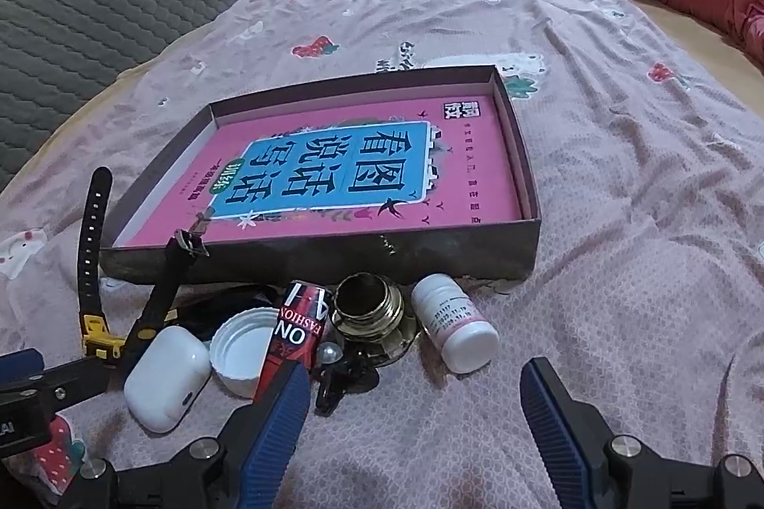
(1) Is the small white bottle less than 0.045 meters wide from edge to edge? (yes/no)
Solution: Yes.
(2) Seen from the wrist camera, is moving the red lighter toward the small white bottle a move to the right or to the left?
Solution: Right.
(3) Which is it for the pink book to reach the red lighter: farther from the camera, or closer to it?
Solution: Closer.
